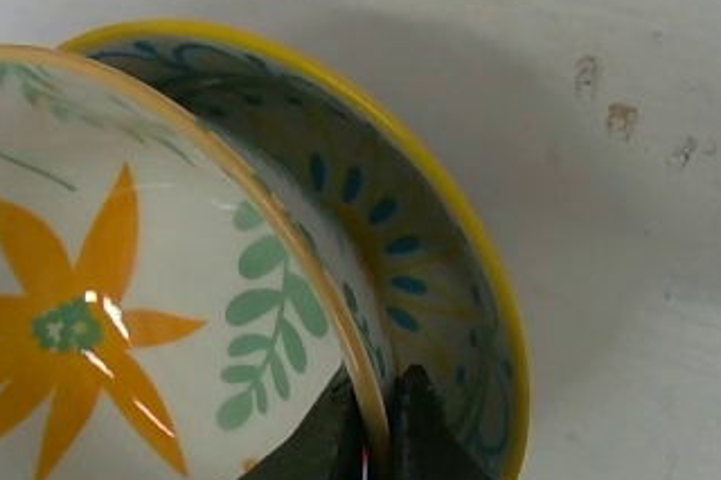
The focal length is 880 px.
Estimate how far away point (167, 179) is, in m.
0.164
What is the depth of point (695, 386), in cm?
18.6
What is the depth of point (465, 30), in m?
0.180
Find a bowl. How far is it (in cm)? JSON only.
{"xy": [438, 273], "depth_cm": 16.5}
